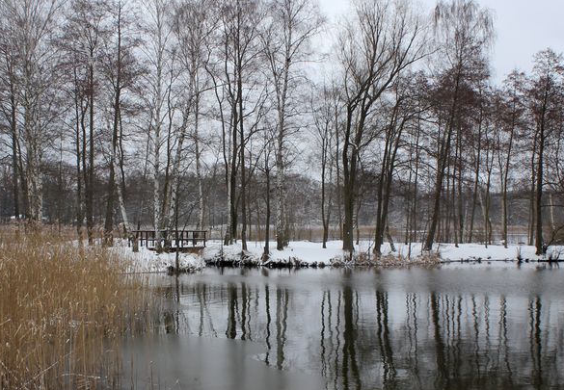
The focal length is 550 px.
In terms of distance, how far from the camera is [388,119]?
94.4 ft

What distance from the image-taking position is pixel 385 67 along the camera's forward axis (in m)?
26.2

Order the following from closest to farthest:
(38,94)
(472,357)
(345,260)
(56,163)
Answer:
1. (472,357)
2. (38,94)
3. (345,260)
4. (56,163)

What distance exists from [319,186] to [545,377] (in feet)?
143

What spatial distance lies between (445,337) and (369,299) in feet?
16.5

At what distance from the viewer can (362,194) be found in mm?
30309

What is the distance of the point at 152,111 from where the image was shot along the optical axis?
2212cm

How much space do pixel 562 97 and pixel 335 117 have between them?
13.7 m

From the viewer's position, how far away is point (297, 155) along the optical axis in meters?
36.9

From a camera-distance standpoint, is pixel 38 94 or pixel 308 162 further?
pixel 308 162

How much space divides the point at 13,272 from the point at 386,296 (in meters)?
11.1

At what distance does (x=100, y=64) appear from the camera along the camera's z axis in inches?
922

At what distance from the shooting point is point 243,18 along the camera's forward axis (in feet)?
85.5

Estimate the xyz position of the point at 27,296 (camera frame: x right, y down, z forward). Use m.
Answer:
(-2.64, 1.05, 5.58)

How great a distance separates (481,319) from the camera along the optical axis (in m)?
11.4

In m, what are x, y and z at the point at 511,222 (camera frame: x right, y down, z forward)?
(23.93, 2.99, 57.22)

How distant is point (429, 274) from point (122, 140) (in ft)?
50.3

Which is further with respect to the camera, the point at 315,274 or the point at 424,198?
the point at 424,198

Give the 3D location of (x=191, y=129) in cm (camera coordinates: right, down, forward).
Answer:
(-476, -339, 2897)

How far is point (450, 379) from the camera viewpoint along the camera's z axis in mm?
6729

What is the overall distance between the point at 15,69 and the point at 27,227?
1480 cm

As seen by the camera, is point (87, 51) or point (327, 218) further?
point (327, 218)

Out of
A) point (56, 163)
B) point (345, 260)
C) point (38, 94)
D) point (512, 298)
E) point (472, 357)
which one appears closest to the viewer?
point (472, 357)
